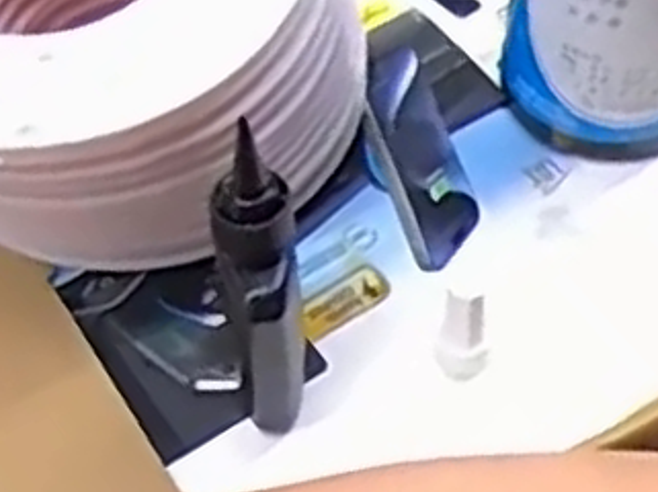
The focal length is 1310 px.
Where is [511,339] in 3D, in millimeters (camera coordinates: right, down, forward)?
(73, 38, 531)

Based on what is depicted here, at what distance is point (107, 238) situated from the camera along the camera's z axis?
1.609ft

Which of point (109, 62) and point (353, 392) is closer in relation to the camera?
point (109, 62)

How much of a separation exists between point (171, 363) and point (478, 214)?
14.0cm

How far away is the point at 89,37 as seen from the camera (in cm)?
45.1

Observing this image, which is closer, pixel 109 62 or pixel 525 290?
pixel 109 62

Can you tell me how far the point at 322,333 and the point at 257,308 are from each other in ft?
0.336

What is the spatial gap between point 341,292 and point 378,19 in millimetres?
152

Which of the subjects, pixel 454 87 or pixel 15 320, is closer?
pixel 15 320

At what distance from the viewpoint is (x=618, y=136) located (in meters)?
0.530

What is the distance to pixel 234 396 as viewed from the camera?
494 mm

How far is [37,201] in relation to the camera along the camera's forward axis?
0.451 m

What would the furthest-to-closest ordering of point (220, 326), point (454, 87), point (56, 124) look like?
point (454, 87)
point (220, 326)
point (56, 124)

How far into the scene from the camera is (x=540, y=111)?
0.547 metres

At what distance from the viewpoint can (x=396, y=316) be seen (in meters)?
0.518

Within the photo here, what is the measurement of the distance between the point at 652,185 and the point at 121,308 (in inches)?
8.85

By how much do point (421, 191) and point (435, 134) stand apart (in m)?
0.033

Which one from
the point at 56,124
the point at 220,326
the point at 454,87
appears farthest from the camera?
the point at 454,87

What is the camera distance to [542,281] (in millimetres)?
531

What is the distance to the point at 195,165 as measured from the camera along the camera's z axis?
1.479 feet

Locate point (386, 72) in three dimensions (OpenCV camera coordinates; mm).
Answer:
(25, -77, 589)

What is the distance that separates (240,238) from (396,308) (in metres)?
0.125

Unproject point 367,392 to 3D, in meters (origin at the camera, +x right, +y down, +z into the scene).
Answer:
(0.015, 0.058, 0.516)
